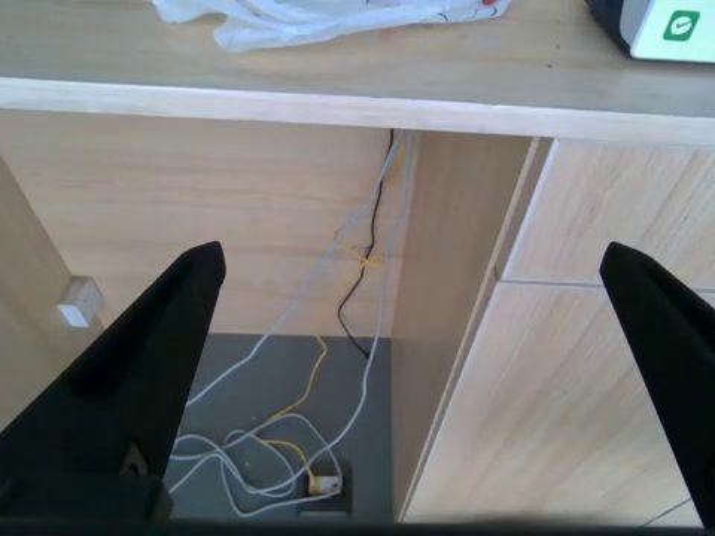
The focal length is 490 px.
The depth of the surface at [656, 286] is 107 mm.
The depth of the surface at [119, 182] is 928 mm.
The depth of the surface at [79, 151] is 882 mm.
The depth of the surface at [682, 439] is 93 mm.
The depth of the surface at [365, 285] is 1103 mm.
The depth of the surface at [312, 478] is 1032 mm.
